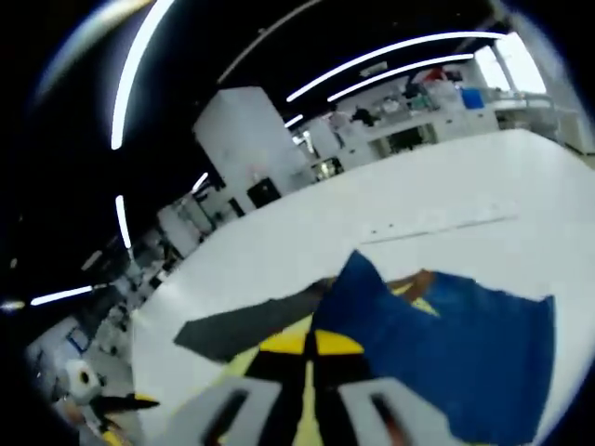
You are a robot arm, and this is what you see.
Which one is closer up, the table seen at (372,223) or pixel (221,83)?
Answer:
the table seen at (372,223)
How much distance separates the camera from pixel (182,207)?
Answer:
5.154 m
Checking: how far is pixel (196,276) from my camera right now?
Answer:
0.772 m
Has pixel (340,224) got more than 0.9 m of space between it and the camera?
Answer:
nope
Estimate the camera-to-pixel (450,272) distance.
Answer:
0.194 m
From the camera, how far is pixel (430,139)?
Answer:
1.892 m
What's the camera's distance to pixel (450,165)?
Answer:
0.411 m
